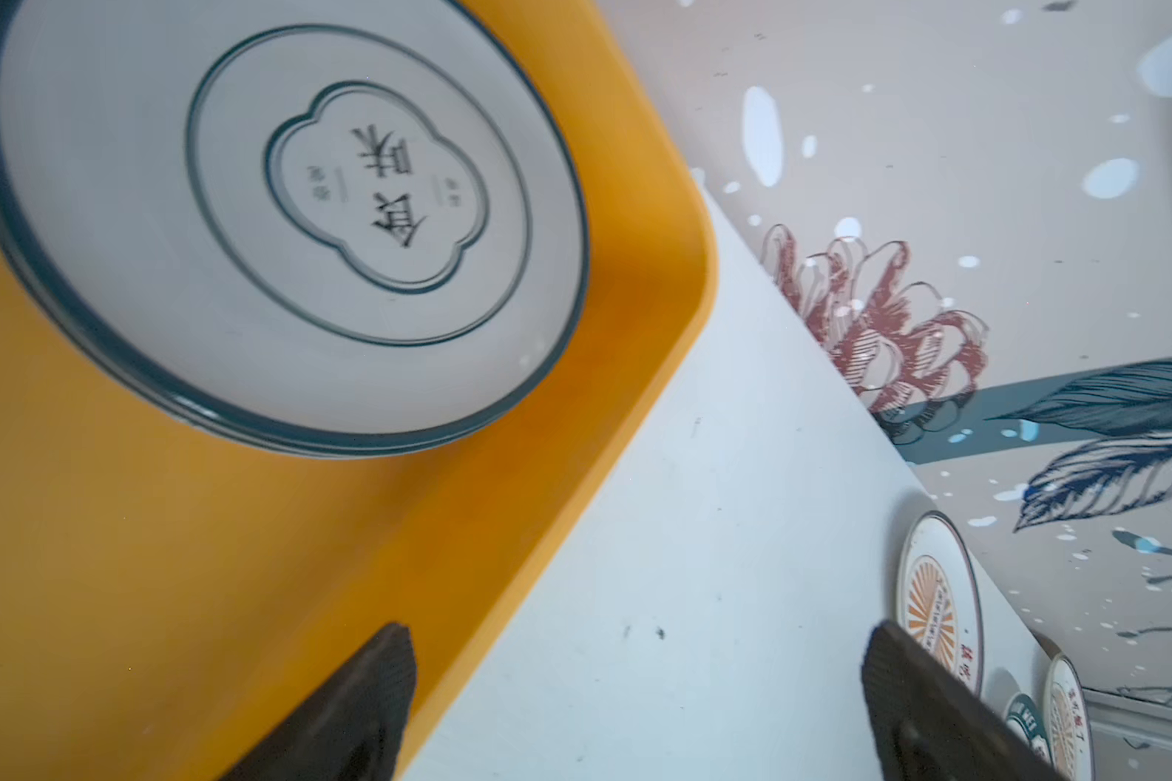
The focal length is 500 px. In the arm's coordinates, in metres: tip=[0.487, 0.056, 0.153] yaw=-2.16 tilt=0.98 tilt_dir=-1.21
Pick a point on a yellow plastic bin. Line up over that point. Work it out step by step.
Yellow plastic bin: at (163, 574)
Going straight down, the gripper lands at: (473, 603)
Offset right in the image ≈ -0.070 m
Offset up in the image ≈ 0.007 m
Image right, in the arm's axes = (cos(yaw), sin(yaw)) = (cos(-2.16), sin(-2.16)) = (-0.556, -0.831)
Image up, in the arm's axes = (-sin(yaw), cos(yaw)) = (0.831, -0.556)
Move = offset right × image right + offset up × image up = -0.070 × (-0.556, -0.831) + 0.007 × (0.831, -0.556) = (0.045, 0.054) m
Target = tip + move = (0.487, 0.056) + (0.045, 0.054) = (0.532, 0.110) m
Distance to move = √(0.045² + 0.054²) = 0.070 m
Lined up to begin with (within 0.02 m)? 0.070 ≥ 0.02, so no
